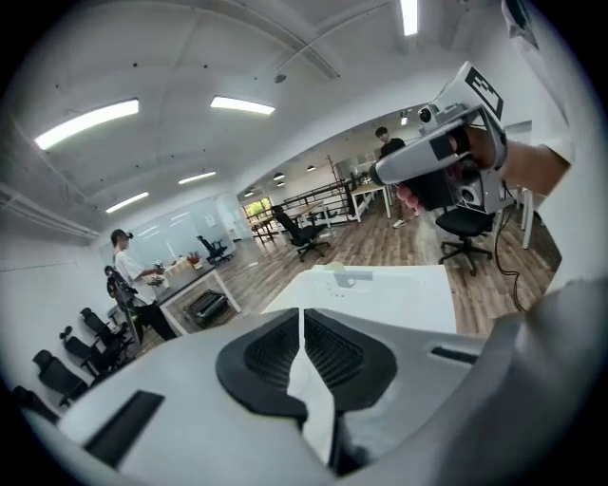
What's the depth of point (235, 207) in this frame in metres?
Its depth is about 5.0 meters.
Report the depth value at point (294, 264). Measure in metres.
It's roughly 2.6 meters from the lens.
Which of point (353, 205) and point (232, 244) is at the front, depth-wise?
The closer one is point (353, 205).
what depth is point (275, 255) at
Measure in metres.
Close to 3.3 meters.
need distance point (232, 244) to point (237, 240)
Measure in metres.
Roughly 0.3 meters in a straight line.
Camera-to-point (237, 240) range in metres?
Estimated at 5.6 meters.
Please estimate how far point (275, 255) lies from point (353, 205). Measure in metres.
Close to 2.3 meters.
